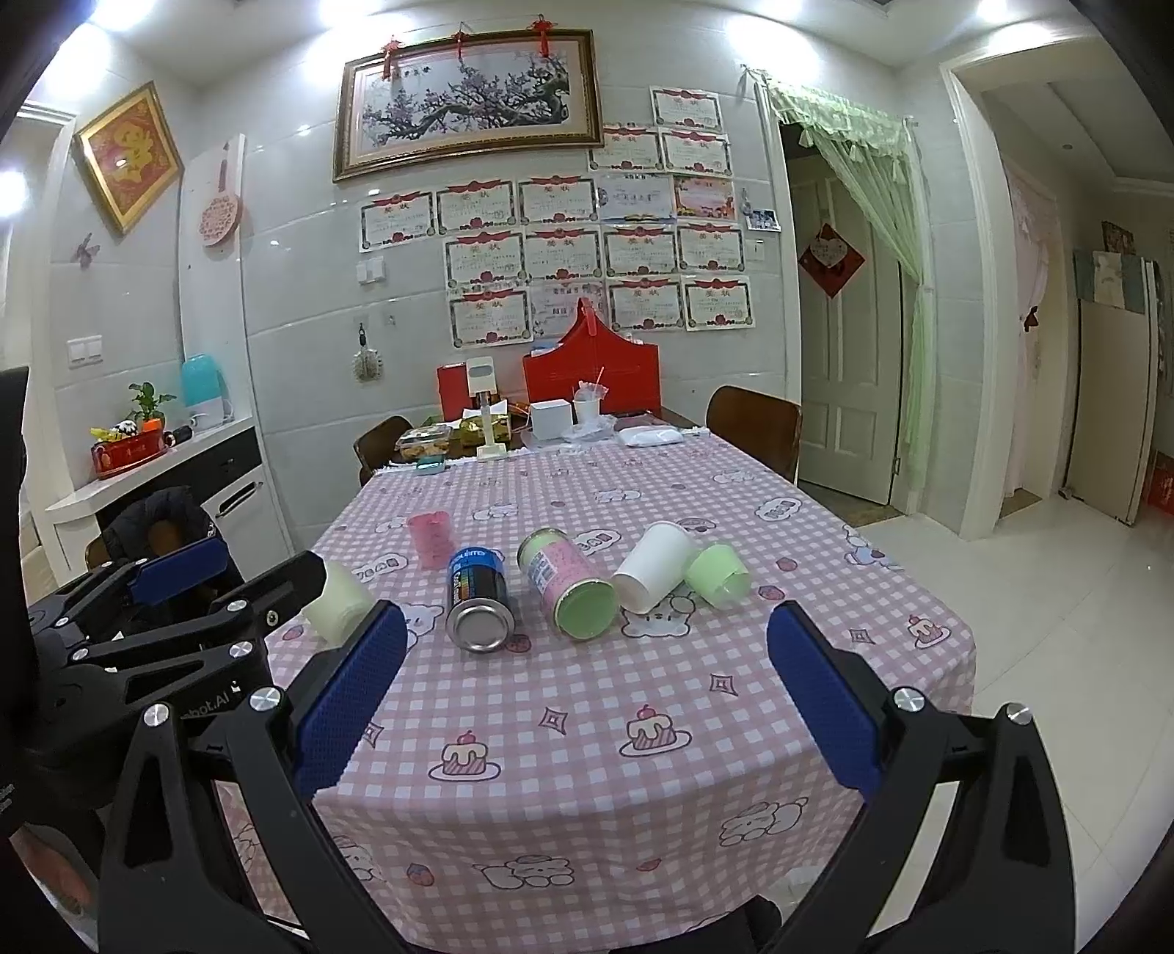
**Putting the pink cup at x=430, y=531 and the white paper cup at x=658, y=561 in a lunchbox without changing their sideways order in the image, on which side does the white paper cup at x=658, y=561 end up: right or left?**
right

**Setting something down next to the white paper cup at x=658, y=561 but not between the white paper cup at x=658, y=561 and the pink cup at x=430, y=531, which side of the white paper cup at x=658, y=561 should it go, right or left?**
right

